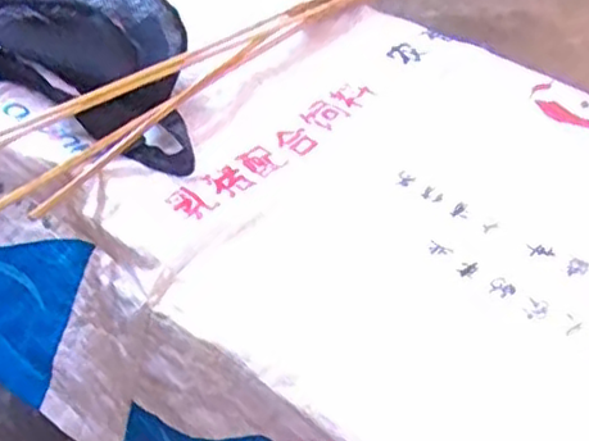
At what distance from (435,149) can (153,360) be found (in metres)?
0.33

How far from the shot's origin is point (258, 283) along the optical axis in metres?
0.62

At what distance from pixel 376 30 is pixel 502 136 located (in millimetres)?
198

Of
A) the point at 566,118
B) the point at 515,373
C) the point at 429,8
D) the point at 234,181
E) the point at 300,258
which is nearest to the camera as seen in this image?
the point at 515,373

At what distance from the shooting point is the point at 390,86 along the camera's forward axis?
0.81m

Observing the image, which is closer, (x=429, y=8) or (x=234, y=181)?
(x=234, y=181)

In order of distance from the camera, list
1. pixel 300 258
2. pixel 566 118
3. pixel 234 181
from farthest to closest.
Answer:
pixel 566 118 → pixel 234 181 → pixel 300 258

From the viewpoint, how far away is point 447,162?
74.0cm

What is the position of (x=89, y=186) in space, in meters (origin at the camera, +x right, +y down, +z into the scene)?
(-0.186, -0.031, 0.690)

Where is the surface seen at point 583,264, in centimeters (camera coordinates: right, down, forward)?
(22.1, 3.6, 65.5)

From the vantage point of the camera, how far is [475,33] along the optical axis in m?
1.47

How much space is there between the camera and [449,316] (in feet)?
2.02

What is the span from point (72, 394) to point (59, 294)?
0.322ft

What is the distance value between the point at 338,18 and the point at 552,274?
0.40 metres

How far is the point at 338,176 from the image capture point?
72.5cm

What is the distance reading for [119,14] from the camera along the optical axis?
32.81 inches

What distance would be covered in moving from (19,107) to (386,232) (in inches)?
15.28

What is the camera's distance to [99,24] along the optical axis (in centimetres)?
83.6

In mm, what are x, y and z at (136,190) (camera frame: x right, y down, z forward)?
(-141, -27, 687)

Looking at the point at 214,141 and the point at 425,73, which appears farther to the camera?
the point at 425,73

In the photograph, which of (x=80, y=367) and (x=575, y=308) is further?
(x=80, y=367)

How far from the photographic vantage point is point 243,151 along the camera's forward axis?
744mm

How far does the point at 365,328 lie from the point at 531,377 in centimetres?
11.9
